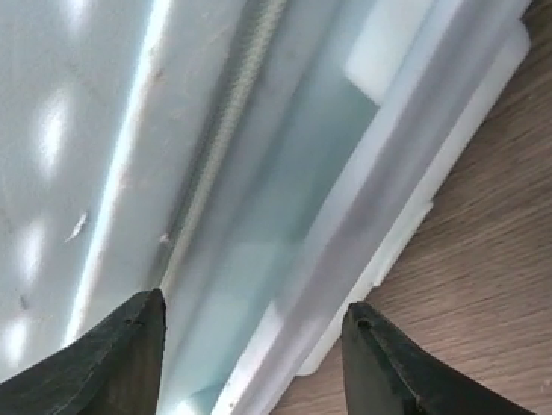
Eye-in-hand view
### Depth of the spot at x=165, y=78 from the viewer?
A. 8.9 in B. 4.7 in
B

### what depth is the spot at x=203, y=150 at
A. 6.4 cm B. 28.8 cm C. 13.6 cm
C

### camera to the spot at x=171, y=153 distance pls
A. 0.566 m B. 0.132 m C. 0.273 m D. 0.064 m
B

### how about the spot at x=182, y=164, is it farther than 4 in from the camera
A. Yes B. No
A

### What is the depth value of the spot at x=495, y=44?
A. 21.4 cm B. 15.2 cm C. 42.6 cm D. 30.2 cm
B

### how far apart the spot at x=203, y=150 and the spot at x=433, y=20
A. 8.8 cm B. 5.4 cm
B

